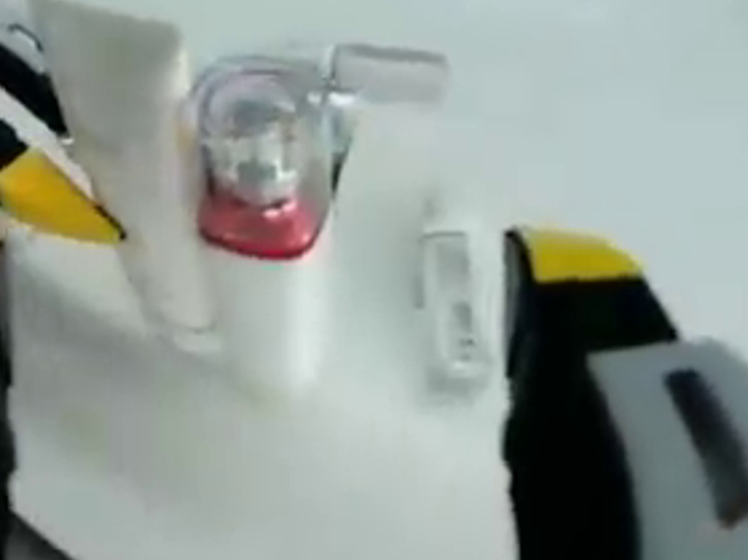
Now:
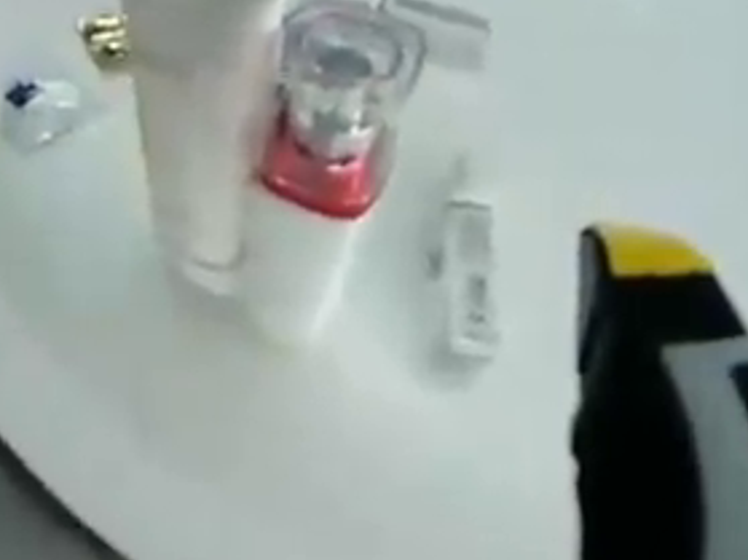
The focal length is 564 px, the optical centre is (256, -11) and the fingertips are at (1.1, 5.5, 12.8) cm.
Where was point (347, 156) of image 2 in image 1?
[279, 200]
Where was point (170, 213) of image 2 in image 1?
[143, 283]
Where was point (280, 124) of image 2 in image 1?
[209, 181]
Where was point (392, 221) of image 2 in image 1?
[372, 263]
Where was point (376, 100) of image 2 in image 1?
[292, 141]
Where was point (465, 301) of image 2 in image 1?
[452, 328]
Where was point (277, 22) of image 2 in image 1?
[186, 87]
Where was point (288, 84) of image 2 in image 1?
[210, 143]
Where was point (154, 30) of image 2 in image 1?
[86, 112]
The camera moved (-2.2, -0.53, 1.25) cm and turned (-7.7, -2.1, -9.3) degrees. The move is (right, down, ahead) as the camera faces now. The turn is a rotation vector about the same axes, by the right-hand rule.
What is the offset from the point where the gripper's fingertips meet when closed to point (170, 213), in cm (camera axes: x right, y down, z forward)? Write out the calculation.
Same point in image 1: (143, 283)
Lens distortion: too large to triangulate
Estimated depth ~ 20.9 cm
Right of the camera ~ -3.4 cm
Down from the camera ~ 8.9 cm
From the fingertips = (right, down, depth) - fingertips = (-3.4, 8.9, 20.9) - (1.1, 5.5, 12.8) = (-4.5, 3.4, 8.1) cm
Would the fingertips close on that exact spot? no
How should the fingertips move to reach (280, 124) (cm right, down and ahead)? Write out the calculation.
Same point in image 1: (209, 181)
Lens distortion: small
Corrected for the turn = (209, 181) rotated by (7.7, 2.1, 9.3) degrees = (208, 92)
Shift in x = 208 - 280 = -72 px
Pixels from centre = 208 - 256 = -48 px
Depth = (focal length * move right - pixels from centre * move ahead) / shift = (564 * (-2.2) - (-48) * 1.25) / (-72) = (-1240.8 - (-60)) / (-72) = -1180.8 / (-72) = 16.4 cm
Right of the camera = (x - centre x) * depth / focal length = (280 - 256) * 16.4 / 564 = 0.7 cm
Down from the camera = (y - centre y) * depth / focal length = (124 - (-11)) * 16.4 / 564 = 3.9 cm
From the fingertips = (right, down, depth) - fingertips = (0.7, 3.9, 16.4) - (1.1, 5.5, 12.8) = (-0.4, -1.6, 3.6) cm
Would the fingertips close on that exact spot? no
